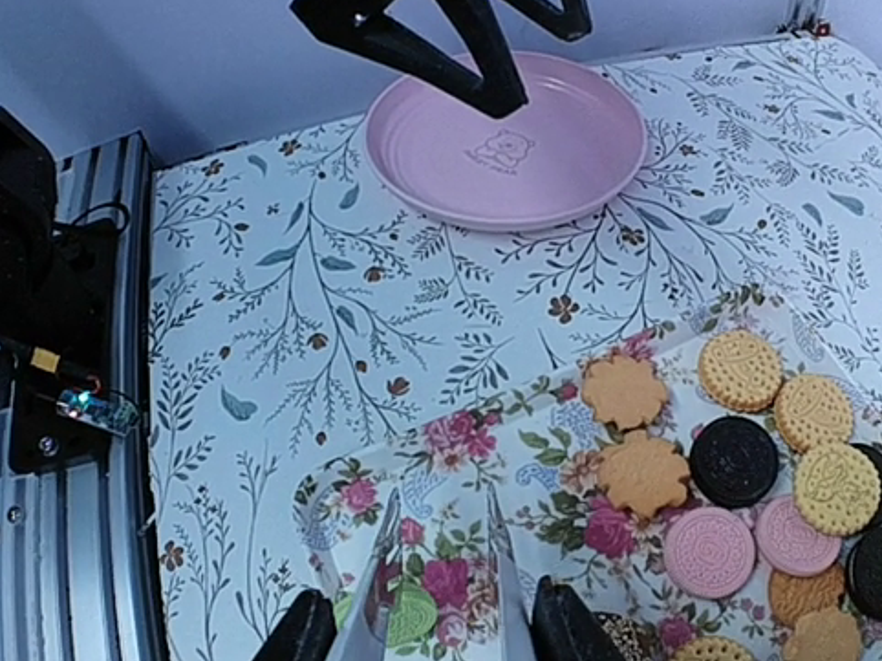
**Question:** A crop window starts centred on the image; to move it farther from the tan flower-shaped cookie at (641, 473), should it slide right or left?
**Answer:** left

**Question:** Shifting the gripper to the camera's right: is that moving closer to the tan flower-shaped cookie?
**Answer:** yes

